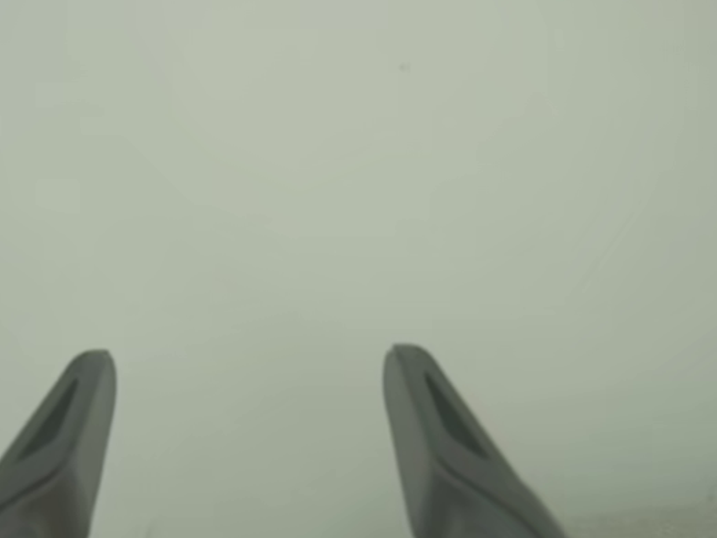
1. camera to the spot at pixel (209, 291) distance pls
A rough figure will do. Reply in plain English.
The z-distance from the camera to the spot at pixel (209, 291) is 55 cm.
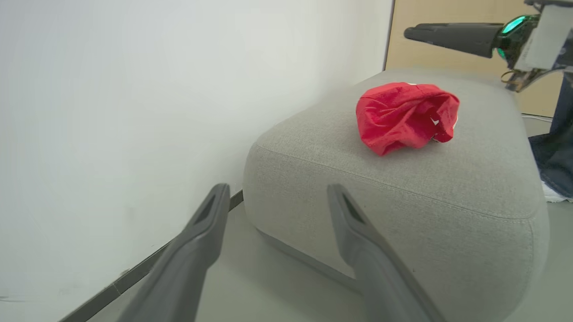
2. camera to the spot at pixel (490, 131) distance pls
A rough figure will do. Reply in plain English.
The z-distance from the camera to the spot at pixel (490, 131) is 45 cm.
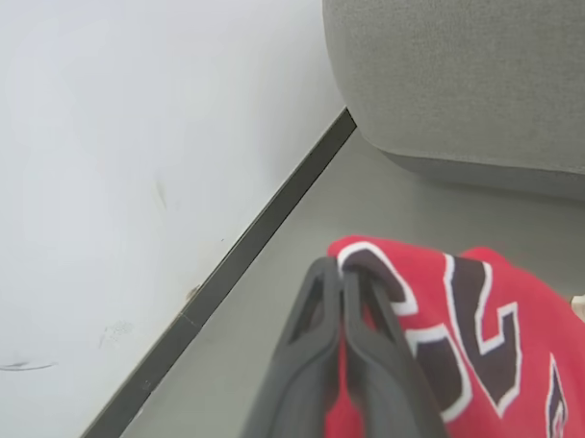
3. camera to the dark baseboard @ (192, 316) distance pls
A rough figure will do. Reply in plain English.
The z-distance from the camera to the dark baseboard @ (192, 316) is 70 cm.
